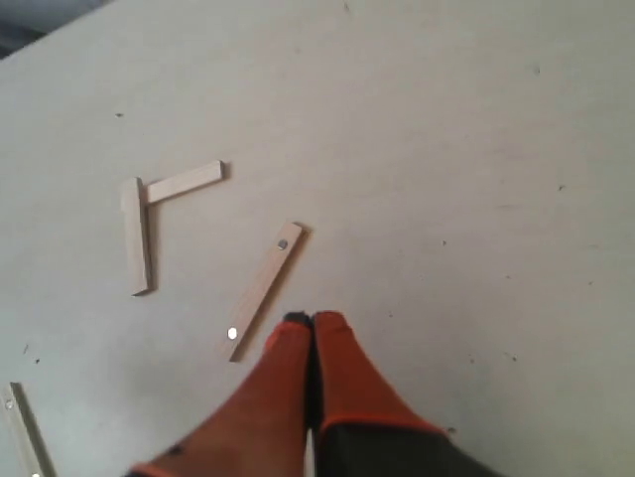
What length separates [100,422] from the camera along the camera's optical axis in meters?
0.393

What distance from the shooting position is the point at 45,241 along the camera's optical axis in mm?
507

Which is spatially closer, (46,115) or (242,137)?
(242,137)

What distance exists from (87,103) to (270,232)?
1.067 ft

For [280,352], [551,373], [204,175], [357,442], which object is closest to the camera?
[357,442]

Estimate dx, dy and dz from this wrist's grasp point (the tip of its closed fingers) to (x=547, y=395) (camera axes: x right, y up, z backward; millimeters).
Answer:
(128, -66, -152)

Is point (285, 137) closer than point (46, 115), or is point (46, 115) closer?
point (285, 137)

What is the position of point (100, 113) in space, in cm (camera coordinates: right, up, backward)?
(-24.3, 11.7, -55.4)

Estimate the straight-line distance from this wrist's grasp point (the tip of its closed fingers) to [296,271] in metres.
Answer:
0.248

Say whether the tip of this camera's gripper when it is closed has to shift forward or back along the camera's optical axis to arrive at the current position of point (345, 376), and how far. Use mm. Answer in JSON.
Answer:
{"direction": "back", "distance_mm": 34}

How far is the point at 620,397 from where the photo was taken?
10.15 inches

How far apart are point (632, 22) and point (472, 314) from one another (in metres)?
0.223

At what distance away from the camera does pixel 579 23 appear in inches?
13.59

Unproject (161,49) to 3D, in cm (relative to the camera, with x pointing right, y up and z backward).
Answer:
(-17.4, 18.9, -55.3)

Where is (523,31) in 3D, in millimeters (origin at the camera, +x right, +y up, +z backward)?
(152, 136, -362)

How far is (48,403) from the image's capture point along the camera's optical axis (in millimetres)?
423

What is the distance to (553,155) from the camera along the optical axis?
1.042 feet

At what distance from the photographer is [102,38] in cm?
61.5

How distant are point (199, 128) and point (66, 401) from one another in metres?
0.266

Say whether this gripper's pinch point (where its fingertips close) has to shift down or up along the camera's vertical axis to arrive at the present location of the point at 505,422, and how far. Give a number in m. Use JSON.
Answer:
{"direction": "down", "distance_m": 0.083}

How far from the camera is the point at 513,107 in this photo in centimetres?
34.2

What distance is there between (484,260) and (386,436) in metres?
0.263

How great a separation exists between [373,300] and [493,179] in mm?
115

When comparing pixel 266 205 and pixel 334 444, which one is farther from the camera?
pixel 266 205

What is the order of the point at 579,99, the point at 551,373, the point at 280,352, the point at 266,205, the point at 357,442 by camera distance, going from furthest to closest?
the point at 266,205, the point at 579,99, the point at 551,373, the point at 280,352, the point at 357,442

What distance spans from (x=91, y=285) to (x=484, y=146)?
0.361 meters

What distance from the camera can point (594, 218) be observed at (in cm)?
29.3
